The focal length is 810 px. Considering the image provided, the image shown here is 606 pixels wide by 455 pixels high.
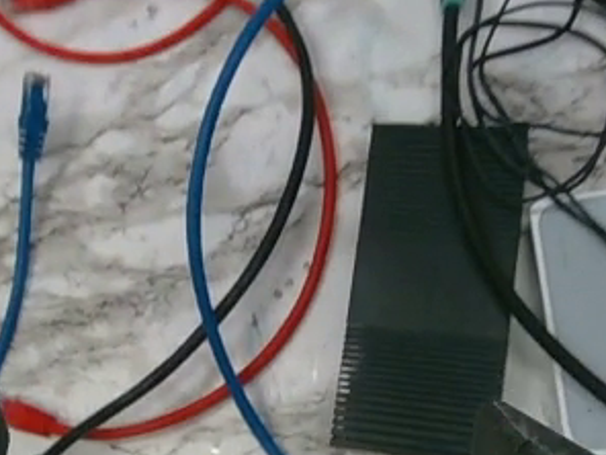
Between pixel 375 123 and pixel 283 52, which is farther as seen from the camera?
pixel 283 52

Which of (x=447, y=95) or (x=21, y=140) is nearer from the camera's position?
(x=447, y=95)

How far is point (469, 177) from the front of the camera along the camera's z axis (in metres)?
0.339

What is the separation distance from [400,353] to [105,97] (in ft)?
0.695

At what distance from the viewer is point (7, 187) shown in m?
0.427

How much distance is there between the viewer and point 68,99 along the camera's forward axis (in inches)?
17.02

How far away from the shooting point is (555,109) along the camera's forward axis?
0.366m

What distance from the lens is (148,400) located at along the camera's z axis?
0.373 metres

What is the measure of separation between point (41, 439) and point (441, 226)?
0.712 ft

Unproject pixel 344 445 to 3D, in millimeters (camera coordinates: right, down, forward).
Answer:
(17, 88, 319)

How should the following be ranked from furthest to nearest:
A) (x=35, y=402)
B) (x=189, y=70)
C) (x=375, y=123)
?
(x=189, y=70) → (x=35, y=402) → (x=375, y=123)

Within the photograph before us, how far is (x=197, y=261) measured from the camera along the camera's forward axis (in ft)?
1.105

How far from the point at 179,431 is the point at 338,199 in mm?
131

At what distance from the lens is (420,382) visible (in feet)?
1.056

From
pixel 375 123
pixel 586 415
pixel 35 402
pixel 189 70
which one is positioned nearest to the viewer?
pixel 586 415

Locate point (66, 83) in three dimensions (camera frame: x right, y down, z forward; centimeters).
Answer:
(-12.7, -7.7, 43.6)

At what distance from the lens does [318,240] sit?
37.3 cm

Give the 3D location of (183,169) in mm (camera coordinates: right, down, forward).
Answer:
(-60, -29, 404)

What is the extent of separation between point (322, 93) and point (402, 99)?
1.53 inches

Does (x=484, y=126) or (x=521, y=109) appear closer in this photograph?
(x=484, y=126)

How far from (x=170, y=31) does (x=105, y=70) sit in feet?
0.133

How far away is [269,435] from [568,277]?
0.467 feet

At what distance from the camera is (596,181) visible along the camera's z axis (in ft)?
1.154
